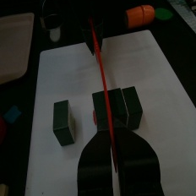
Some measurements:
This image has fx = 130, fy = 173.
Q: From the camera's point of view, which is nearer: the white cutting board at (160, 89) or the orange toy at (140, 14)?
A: the white cutting board
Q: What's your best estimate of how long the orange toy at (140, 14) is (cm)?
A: 7.9 cm
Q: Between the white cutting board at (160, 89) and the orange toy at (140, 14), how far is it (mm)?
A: 183 mm
